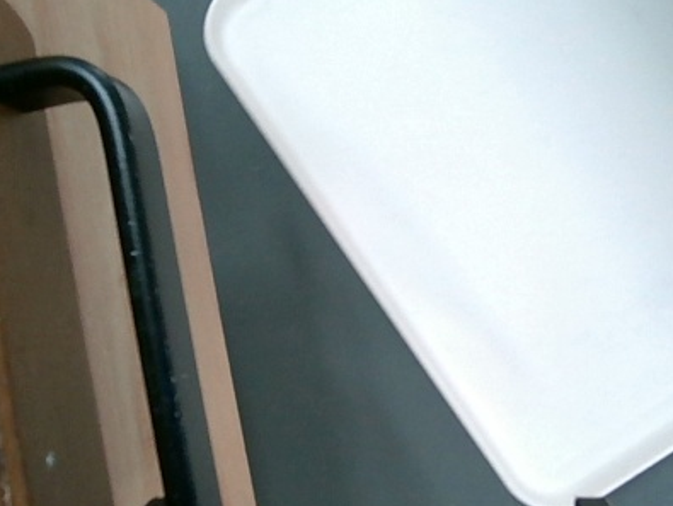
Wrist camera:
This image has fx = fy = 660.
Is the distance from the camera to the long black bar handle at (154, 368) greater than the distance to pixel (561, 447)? no
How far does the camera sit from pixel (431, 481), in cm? 39.2 cm
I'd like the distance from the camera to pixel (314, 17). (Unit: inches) 16.3 in
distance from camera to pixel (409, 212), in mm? 397 mm
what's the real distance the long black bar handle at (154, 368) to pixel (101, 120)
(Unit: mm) 57 mm
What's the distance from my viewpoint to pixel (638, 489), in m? 0.359 m
